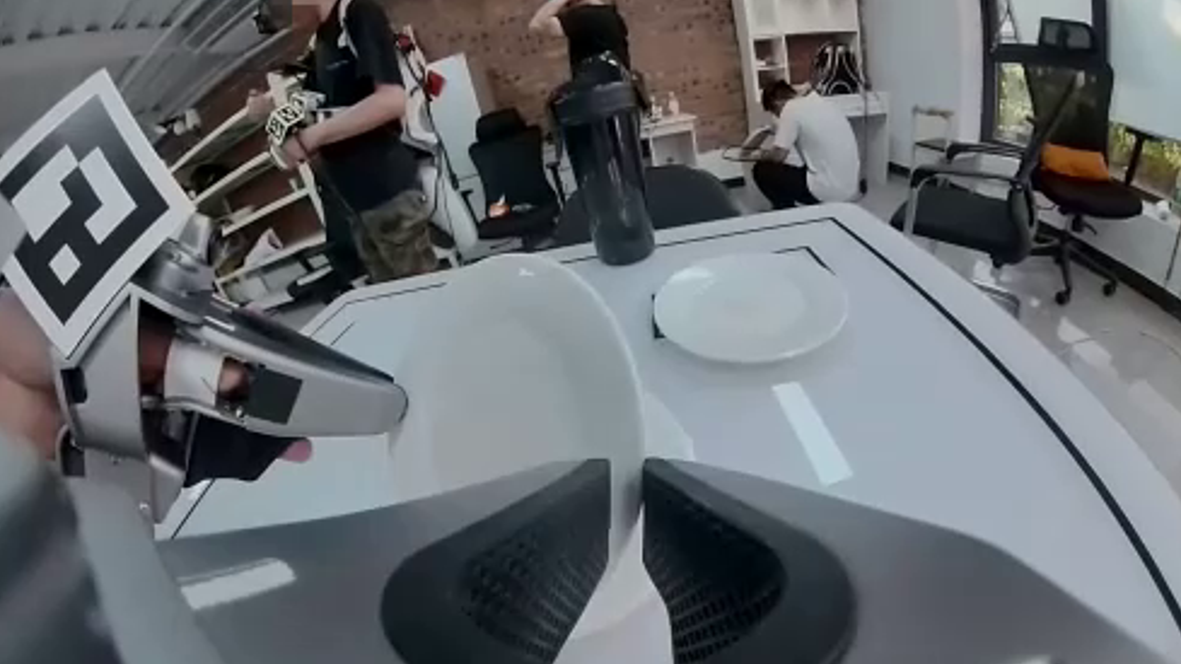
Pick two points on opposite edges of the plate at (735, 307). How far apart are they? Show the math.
True size ≈ 15.0 cm
Edge pixels: (655, 309), (846, 309)
Size in the image = 846 − 655 = 191 px
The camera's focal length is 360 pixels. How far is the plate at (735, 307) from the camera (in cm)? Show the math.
Distance = focal length × true size ÷ size in the image = 360 × 15.0 ÷ 191 = 28.3 cm
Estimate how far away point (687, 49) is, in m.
2.660
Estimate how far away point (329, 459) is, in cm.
22.1
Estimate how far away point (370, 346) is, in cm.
35.8
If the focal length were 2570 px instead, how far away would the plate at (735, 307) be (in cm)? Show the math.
Distance = focal length × true size ÷ size in the image = 2570 × 15.0 ÷ 191 = 201.8 cm
